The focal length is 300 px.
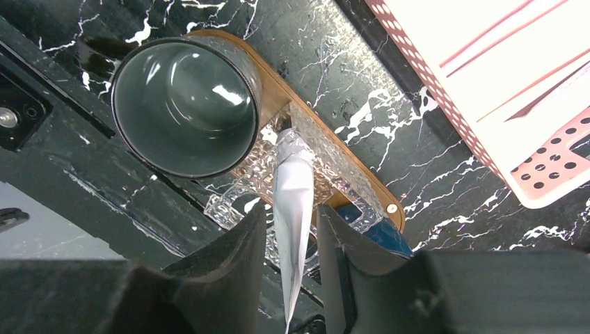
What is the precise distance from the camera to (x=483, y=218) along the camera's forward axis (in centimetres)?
37.5

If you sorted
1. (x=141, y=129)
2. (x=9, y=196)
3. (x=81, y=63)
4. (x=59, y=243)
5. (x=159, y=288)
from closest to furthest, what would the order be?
(x=159, y=288)
(x=141, y=129)
(x=81, y=63)
(x=9, y=196)
(x=59, y=243)

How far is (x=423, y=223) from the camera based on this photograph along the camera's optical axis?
1.225 feet

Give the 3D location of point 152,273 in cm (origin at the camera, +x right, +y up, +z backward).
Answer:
(-1.9, -1.4, -4.0)

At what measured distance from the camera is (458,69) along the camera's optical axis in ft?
0.94

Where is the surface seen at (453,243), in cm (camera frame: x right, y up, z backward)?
(20.5, -9.5, -39.0)

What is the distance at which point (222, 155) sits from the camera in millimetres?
221

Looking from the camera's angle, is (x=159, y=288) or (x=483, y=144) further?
(x=483, y=144)

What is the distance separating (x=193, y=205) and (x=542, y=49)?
0.39 metres

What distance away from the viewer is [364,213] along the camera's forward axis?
0.23 meters

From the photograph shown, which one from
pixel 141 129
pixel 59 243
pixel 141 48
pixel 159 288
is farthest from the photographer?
pixel 59 243

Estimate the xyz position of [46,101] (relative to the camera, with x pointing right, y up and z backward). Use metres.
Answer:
(-0.244, 0.067, -0.292)

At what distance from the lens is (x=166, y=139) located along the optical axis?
22.4 centimetres

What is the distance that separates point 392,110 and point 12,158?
39.9 cm

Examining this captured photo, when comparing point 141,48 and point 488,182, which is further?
point 488,182

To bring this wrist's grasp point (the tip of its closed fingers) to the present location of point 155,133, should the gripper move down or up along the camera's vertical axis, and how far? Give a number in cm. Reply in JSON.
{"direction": "up", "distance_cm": 4.4}

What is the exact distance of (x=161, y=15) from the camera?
0.857ft

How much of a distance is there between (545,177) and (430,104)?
0.12 metres

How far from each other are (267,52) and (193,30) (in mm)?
68

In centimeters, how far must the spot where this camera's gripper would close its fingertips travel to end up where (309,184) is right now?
4.7

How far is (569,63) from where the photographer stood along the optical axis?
28.9cm

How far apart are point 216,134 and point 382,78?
0.550ft

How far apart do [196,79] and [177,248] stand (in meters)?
0.22

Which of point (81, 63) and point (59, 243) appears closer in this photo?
point (81, 63)

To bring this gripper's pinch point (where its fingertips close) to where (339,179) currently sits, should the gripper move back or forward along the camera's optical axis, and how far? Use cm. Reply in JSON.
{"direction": "forward", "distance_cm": 6.9}

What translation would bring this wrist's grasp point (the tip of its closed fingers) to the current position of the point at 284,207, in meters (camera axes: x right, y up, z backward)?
(0.001, -0.004, -0.026)

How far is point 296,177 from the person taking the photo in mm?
194
